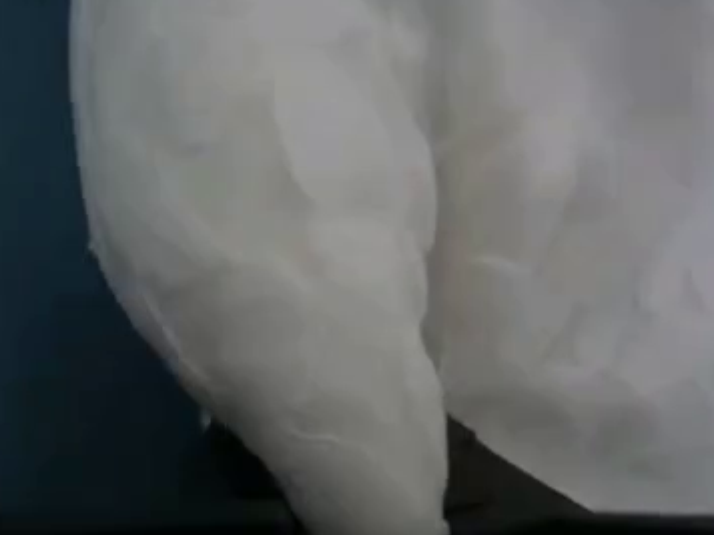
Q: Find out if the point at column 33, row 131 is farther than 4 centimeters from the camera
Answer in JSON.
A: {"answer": true}
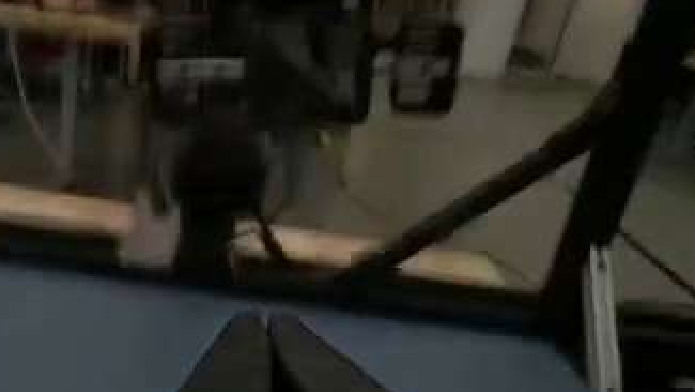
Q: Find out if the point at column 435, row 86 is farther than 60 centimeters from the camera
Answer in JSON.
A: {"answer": false}
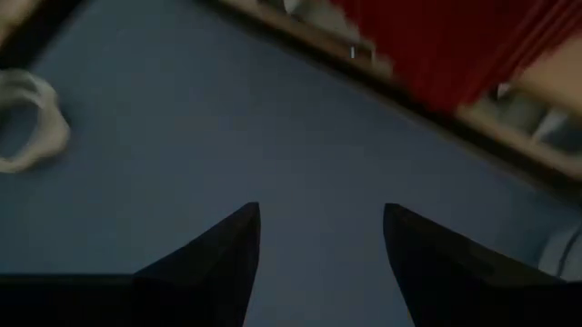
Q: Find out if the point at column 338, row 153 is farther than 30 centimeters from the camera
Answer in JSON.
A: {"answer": true}
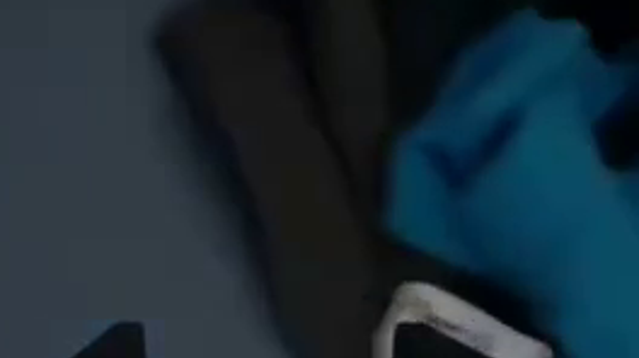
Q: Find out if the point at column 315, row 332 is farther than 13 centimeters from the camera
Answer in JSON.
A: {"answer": true}
